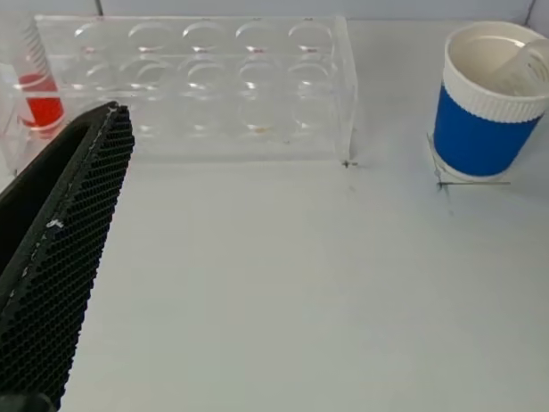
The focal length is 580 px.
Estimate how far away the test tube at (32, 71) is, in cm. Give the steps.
Actual size ≈ 2.5 cm
Edge pixels: (7, 81), (48, 66)
Apparent size = √((48 - 7)² + (81 - 66)²) = 44 px
Depth = focal length × actual size / apparent size = 580 × 2.5 / 44 = 33.0 cm
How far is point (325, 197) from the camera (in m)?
0.397
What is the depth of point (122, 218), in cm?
37.7
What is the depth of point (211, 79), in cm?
39.6
